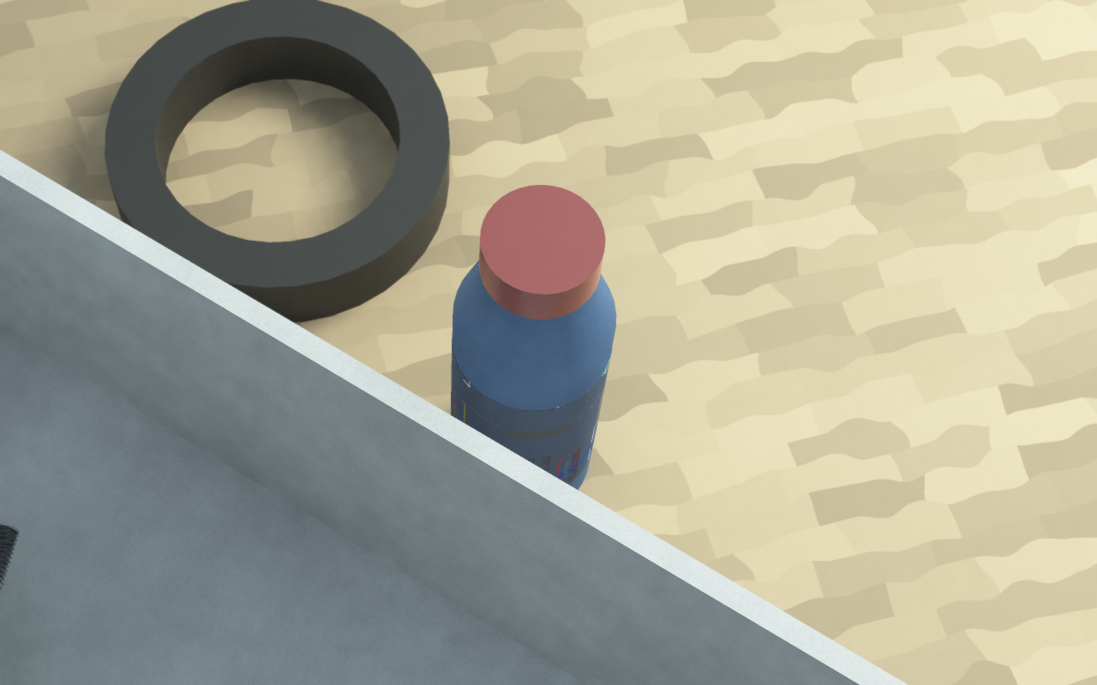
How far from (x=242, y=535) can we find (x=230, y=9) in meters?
0.17

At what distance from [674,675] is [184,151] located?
245mm

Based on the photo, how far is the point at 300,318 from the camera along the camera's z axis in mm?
562

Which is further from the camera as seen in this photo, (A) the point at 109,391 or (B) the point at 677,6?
(B) the point at 677,6

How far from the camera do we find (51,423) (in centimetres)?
54.2

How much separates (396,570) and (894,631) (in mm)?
147

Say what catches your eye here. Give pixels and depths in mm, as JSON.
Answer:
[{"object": "bottle", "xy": [536, 330], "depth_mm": 442}]

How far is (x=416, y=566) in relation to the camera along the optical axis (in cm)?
51.5

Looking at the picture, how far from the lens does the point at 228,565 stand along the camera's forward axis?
52.5 cm

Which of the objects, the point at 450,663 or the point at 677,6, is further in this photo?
the point at 677,6

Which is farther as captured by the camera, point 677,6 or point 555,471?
point 677,6

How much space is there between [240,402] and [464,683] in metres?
0.10

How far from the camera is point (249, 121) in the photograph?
596mm

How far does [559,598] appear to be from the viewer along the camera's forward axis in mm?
466

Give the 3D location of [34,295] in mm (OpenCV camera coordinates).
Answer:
(-145, -13, 509)

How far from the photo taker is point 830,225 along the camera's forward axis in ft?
1.94

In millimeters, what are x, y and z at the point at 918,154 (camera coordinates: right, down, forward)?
(124, -63, 604)

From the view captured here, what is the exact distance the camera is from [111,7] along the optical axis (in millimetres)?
613
